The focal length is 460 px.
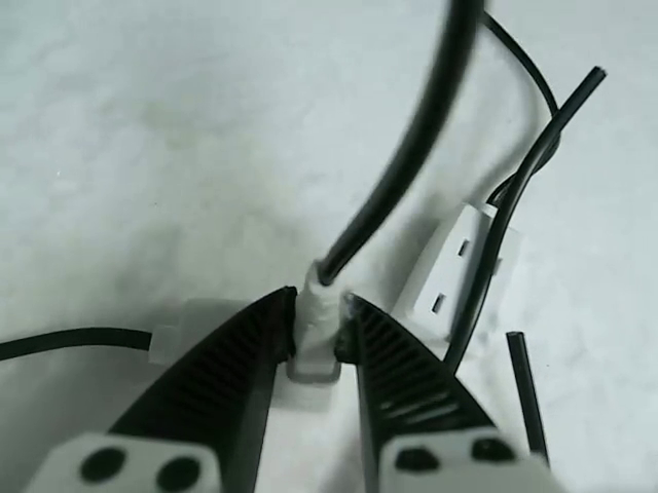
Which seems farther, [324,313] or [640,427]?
[640,427]

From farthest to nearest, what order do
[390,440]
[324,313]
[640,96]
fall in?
[640,96] > [324,313] > [390,440]

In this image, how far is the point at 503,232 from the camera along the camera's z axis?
147 millimetres

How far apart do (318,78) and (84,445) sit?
0.484ft

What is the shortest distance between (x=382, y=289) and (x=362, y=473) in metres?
0.058

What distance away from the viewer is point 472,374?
156mm

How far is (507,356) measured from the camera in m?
0.160

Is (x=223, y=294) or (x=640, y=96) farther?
(x=640, y=96)

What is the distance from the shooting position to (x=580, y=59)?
20.5cm

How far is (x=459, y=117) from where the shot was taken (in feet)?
0.611

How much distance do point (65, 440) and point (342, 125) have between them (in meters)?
0.136

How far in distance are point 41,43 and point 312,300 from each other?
142mm

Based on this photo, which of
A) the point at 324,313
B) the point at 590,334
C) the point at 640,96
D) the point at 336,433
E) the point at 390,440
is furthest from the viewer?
the point at 640,96

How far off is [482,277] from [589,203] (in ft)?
0.241

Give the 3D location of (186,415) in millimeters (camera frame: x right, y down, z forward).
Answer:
(-28, 31, 86)

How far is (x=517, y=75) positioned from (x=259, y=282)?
0.139 meters

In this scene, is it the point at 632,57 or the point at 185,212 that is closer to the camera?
the point at 185,212

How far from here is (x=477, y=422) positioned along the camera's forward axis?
8.5 cm

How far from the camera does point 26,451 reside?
129 millimetres

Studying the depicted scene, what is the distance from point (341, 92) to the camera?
0.180 m

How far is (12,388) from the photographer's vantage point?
0.437 feet

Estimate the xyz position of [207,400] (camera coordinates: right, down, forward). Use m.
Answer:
(-0.026, 0.030, 0.091)

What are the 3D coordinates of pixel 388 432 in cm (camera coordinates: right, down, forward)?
(0.9, 3.3, 8.3)
